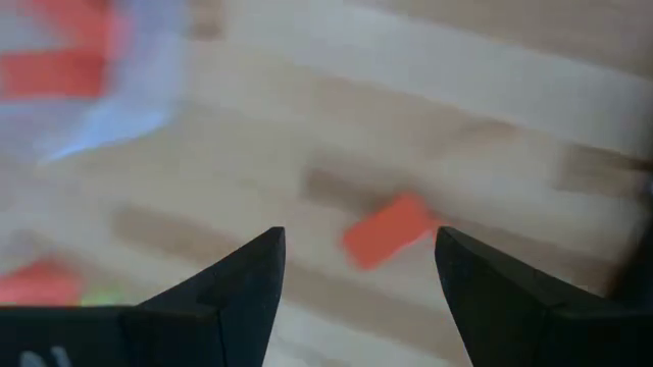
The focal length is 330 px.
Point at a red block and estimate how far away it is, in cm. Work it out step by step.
Position in the image: (389, 231)
Endpoints: (351, 258), (427, 208)
Apparent size = √((427 - 351)² + (258 - 208)²) = 91 px
Real size ≈ 6.3 cm
Depth = focal length × real size / apparent size = 330 × 6.3 / 91 = 22.8 cm
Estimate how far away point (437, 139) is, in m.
0.217
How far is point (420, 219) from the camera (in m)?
0.227
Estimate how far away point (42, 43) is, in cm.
24.5
